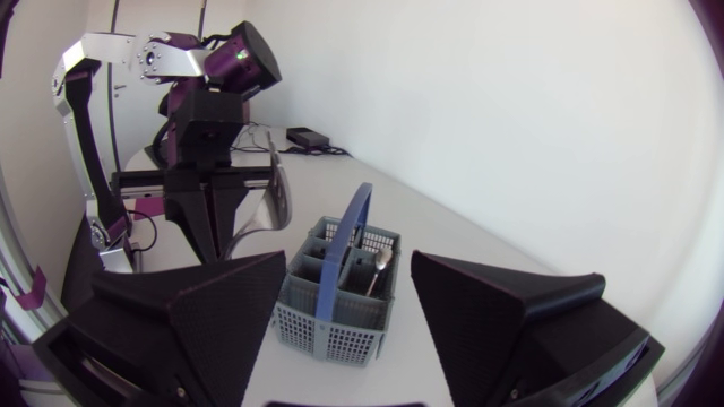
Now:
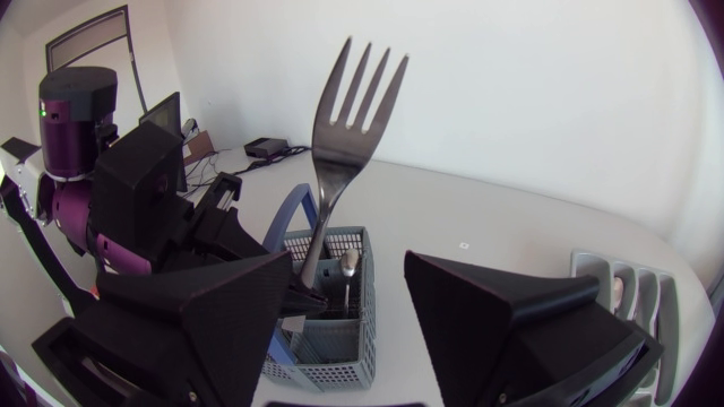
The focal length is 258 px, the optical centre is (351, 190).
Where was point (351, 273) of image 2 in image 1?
[381, 267]
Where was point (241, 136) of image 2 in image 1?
[285, 118]
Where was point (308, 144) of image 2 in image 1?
[348, 149]
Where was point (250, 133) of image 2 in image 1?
[294, 119]
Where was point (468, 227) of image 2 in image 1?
hidden
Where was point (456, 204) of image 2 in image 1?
[466, 244]
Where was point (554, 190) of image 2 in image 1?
[550, 260]
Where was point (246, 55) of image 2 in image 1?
[317, 48]
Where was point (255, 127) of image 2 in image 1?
[301, 115]
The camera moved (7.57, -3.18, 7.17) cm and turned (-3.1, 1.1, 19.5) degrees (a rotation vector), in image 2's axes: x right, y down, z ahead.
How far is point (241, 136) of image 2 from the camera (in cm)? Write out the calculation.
Match in image 1: (285, 118)
Lens distortion: too large to triangulate
Depth by eye: about 156.8 cm
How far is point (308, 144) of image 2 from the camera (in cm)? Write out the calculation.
Match in image 1: (348, 149)
Lens distortion: small
Without the rotation = (348, 149) rotated by (3.1, -1.1, -19.5) degrees = (327, 139)
Disparity in x = 327 - 308 = 19 px
Pixels from centre = 327 - 351 = -24 px
Depth = (focal length * move right - pixels from centre * move ahead) / disparity = (258 * 7.57 - (-24) * 7.17) / 19 = (1953.06 - (-172.08)) / 19 = 2125.14 / 19 = 111.8 cm
